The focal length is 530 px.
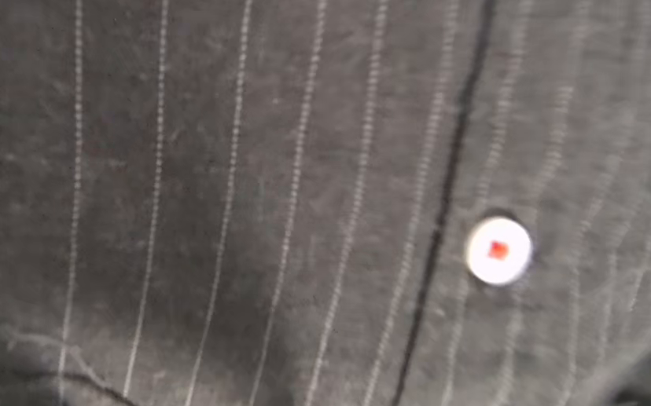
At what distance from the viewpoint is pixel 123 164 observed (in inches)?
3.61

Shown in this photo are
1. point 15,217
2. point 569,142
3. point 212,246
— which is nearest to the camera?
point 15,217

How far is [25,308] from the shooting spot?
0.298 feet

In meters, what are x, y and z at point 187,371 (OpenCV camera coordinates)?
(-0.031, 0.035, 0.116)

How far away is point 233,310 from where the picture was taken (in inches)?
4.61

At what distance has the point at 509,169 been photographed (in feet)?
0.431

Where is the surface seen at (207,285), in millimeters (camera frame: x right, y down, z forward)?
(-26, 16, 111)

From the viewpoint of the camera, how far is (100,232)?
3.71 inches

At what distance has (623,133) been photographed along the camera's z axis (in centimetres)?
14.3

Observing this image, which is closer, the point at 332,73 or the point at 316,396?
the point at 332,73

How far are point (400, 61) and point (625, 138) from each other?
0.213 ft

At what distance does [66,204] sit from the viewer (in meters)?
0.089

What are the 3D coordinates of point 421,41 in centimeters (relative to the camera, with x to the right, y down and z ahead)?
(1.7, -3.0, 10.8)

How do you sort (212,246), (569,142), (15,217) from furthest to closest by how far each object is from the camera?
(569,142) > (212,246) > (15,217)

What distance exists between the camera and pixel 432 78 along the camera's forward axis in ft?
0.371

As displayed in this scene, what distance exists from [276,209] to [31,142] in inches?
2.03

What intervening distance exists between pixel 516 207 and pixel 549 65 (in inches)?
1.21

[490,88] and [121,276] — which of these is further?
[490,88]

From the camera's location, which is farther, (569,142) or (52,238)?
(569,142)

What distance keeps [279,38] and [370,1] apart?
0.018m

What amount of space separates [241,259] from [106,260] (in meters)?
0.029

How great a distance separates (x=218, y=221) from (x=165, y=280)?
0.016 meters

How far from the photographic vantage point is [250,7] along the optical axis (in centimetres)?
9.0
